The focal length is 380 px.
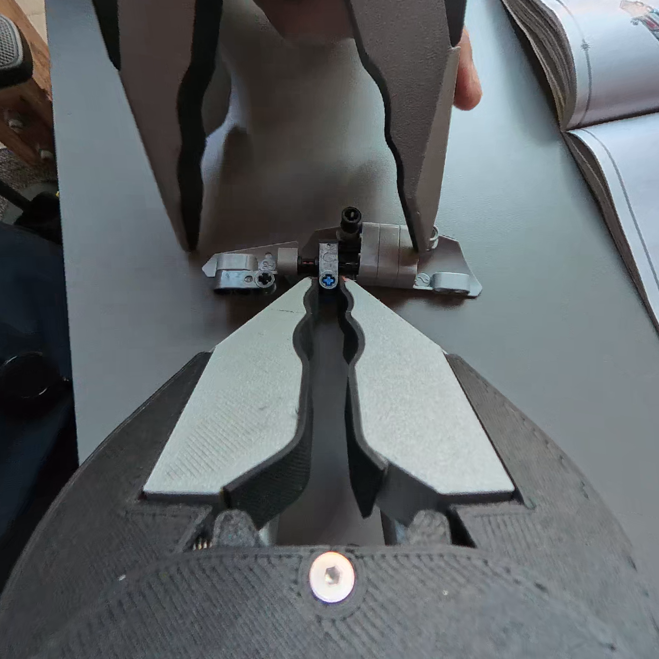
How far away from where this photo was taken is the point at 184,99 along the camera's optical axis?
0.406ft

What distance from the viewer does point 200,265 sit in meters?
0.161

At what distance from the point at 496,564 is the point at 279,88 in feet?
0.676

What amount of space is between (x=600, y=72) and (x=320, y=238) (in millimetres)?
147

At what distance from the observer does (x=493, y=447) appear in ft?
0.239

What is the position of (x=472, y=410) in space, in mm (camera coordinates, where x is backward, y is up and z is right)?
(-81, -17, 30)

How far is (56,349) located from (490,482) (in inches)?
10.65

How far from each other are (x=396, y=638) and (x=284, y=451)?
0.033 m

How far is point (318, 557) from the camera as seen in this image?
0.053 metres

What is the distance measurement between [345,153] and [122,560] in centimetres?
17.1

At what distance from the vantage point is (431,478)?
0.220ft

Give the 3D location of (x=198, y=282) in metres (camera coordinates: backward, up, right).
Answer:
(-0.159, 0.020, -0.055)

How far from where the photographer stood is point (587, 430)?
0.147 meters

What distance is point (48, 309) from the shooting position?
0.255 metres

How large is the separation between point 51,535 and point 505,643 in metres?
0.065

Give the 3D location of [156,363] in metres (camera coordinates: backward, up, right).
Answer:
(-0.151, -0.013, -0.069)

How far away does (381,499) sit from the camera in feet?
0.241

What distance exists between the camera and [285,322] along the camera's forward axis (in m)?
0.107
